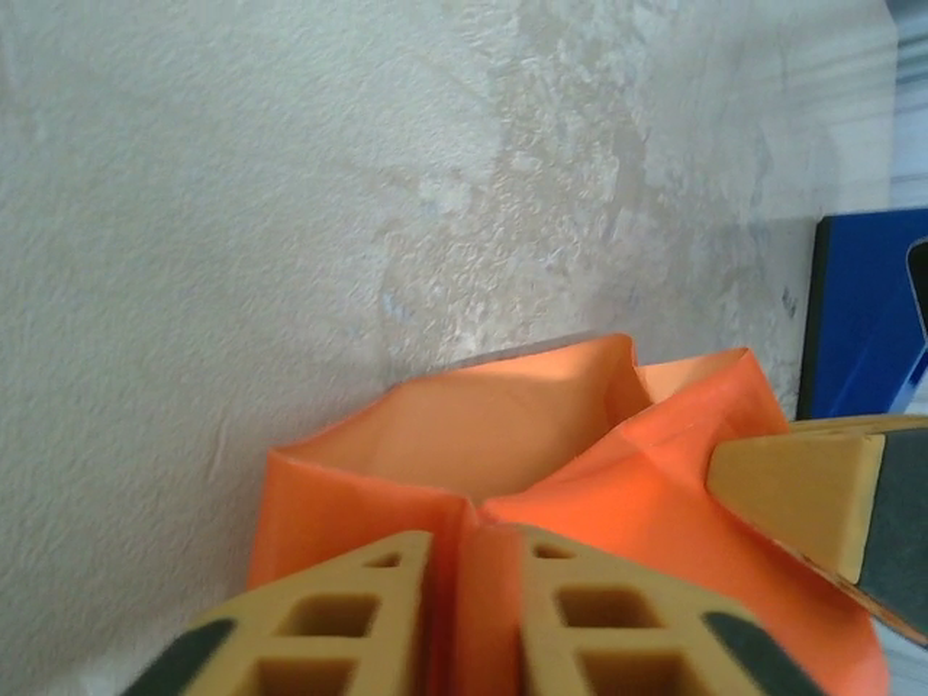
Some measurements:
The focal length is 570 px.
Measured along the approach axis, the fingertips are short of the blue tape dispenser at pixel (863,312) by 245 mm.
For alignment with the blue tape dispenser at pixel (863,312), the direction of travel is right.
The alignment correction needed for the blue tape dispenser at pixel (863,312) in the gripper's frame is 242 mm right and 59 mm down.
